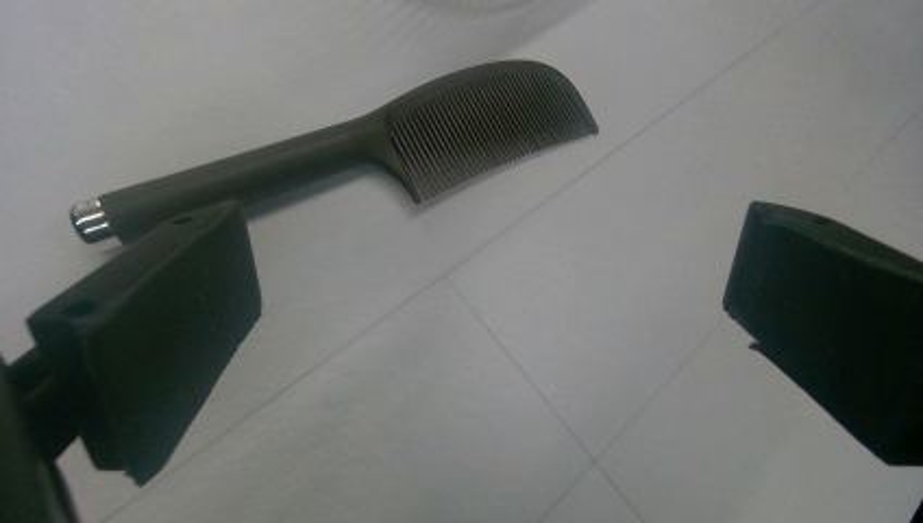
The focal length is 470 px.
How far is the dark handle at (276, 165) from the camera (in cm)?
16.6
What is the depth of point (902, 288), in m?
0.062
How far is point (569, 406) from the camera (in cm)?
18.6
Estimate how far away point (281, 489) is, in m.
0.158
